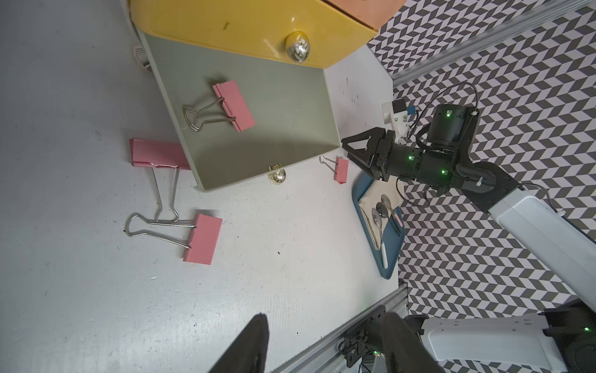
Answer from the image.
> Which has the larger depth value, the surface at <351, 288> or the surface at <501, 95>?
Between the surface at <351, 288> and the surface at <501, 95>, the greater distance from the camera belongs to the surface at <501, 95>.
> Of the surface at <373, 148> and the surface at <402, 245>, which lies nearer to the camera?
Looking at the surface at <373, 148> and the surface at <402, 245>, the camera sits closer to the surface at <373, 148>.
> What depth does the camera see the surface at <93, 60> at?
The estimated depth of the surface at <93, 60> from the camera is 19.2 cm.
